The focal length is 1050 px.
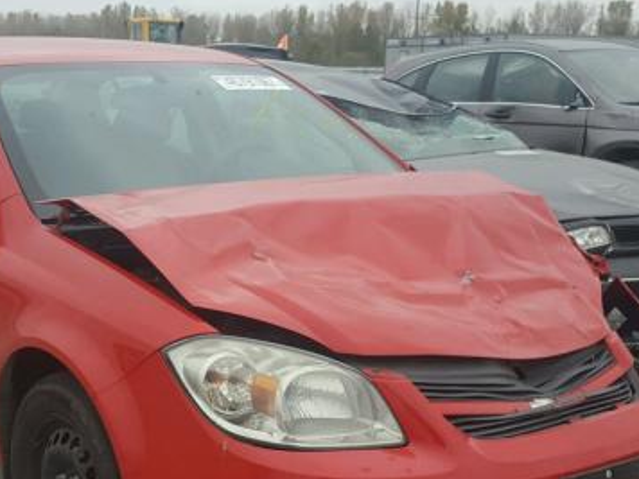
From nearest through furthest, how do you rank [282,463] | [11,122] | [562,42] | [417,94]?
1. [282,463]
2. [11,122]
3. [417,94]
4. [562,42]

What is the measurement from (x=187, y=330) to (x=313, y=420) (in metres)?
0.37

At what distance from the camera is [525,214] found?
3.28 metres

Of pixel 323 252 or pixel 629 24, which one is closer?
pixel 323 252

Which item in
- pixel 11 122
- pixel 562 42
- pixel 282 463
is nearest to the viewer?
pixel 282 463

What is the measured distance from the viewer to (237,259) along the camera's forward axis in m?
2.71

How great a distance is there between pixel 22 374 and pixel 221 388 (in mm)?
852

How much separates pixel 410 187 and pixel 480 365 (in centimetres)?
85

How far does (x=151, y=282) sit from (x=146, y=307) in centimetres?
14

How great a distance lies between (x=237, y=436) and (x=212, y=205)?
2.75 ft

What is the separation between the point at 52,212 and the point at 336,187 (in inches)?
34.0

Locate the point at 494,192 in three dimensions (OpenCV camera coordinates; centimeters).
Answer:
(54, -14, 330)

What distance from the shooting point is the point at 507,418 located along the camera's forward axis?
8.20ft

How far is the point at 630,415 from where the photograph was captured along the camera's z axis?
107 inches

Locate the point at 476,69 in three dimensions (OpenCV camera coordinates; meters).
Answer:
(1.26, -1.37, 8.67)

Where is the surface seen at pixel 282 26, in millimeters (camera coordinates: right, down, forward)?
(-2753, -15632, 78058)

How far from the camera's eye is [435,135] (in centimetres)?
646

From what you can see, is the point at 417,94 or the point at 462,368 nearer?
the point at 462,368

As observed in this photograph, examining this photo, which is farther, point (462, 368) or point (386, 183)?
point (386, 183)

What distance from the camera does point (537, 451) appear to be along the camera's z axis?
2.45 m

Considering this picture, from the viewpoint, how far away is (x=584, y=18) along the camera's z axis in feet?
271

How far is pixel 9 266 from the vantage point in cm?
295

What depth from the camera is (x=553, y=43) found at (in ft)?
28.0
